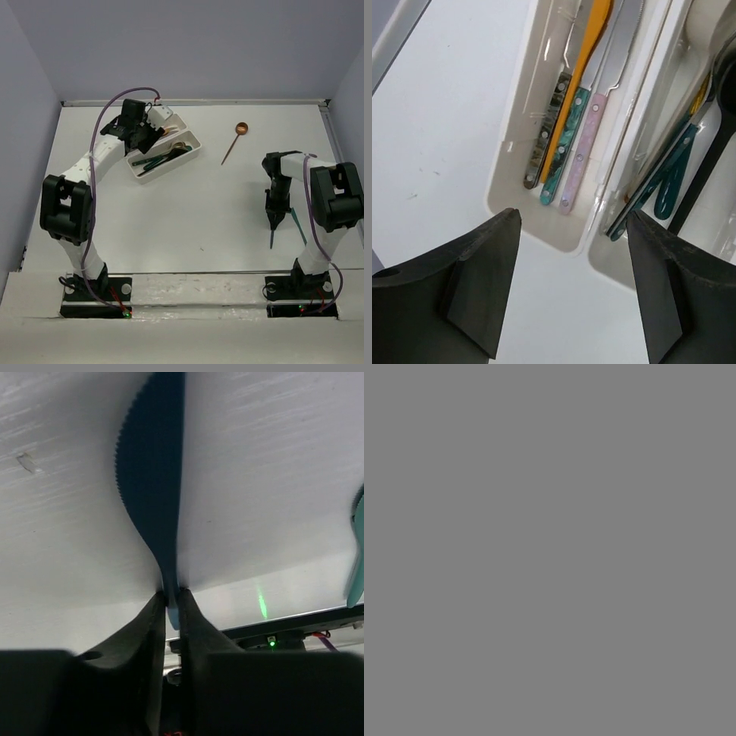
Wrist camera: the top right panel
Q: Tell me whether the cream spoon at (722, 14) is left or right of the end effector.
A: Right, I think.
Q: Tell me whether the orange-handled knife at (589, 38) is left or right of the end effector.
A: Right, I think.
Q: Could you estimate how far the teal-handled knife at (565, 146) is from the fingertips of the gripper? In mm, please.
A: Estimated at 141 mm.
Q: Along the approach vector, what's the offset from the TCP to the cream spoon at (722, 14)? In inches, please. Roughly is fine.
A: 4 in forward.
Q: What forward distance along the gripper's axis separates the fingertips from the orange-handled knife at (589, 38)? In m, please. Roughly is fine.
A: Approx. 0.17 m.
